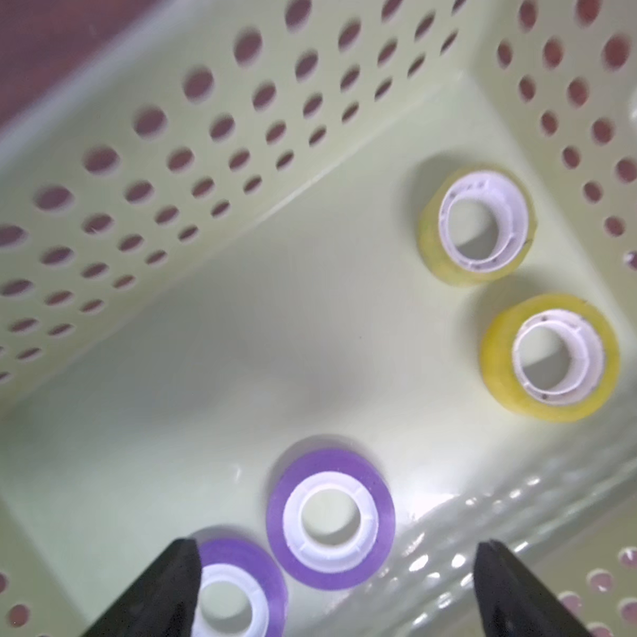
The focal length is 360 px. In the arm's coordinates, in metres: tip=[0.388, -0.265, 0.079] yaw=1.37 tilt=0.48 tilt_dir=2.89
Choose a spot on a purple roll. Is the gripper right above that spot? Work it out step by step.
Purple roll: pixel (330, 517)
Where the gripper would land: (336, 472)
Offset right in the image ~ -0.002 m
Offset up in the image ~ -0.019 m
Image right, in the arm's axes = (cos(yaw), sin(yaw)) = (cos(1.37), sin(1.37)) = (0.199, 0.980)
Image up, in the arm's axes = (-sin(yaw), cos(yaw)) = (-0.980, 0.199)
Move = offset right * image right + offset up * image up = -0.002 * (0.199, 0.980) + (-0.019) * (-0.980, 0.199) = (0.018, -0.006) m
New position = tip + move = (0.388, -0.265) + (0.018, -0.006) = (0.406, -0.271) m
Distance to move = sqrt(0.018**2 + (-0.006)**2) = 0.019 m
Lined up (within 0.02 m)? 0.019 < 0.02, so yes
